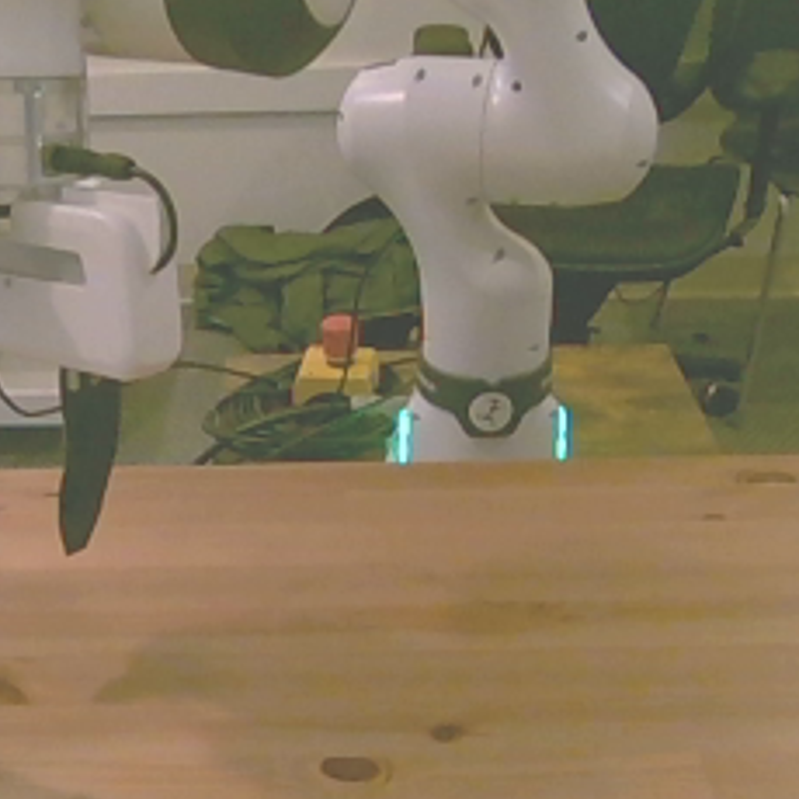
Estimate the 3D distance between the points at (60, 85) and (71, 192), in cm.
4.6
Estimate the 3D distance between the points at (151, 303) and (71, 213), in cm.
5.1
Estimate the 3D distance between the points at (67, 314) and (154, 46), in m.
0.137
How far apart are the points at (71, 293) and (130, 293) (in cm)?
3.4
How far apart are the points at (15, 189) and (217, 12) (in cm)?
11.7
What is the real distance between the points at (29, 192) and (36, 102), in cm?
3.9
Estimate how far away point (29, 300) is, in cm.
61.6
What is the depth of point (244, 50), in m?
0.599
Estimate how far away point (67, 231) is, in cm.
59.0
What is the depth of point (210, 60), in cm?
62.1
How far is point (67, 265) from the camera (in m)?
0.600
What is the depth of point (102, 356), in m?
0.601
